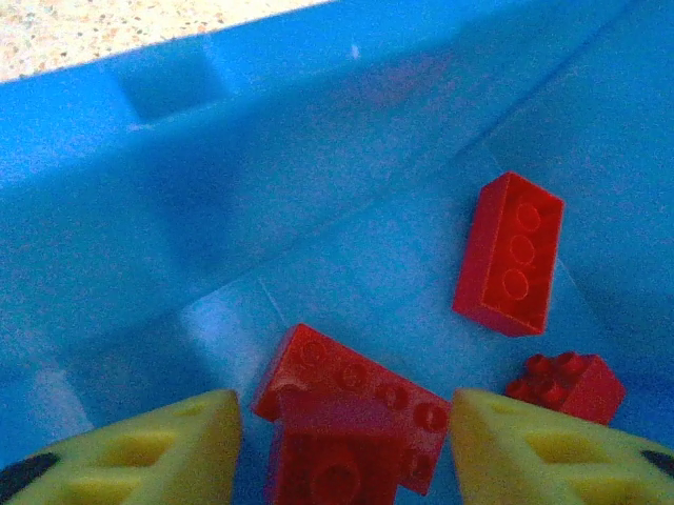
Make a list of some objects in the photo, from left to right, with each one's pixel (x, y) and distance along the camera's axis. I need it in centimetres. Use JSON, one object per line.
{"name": "red toy brick", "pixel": [306, 360], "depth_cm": 13.0}
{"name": "red toy brick", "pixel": [504, 283], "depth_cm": 16.8}
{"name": "red toy brick", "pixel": [586, 387], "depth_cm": 15.3}

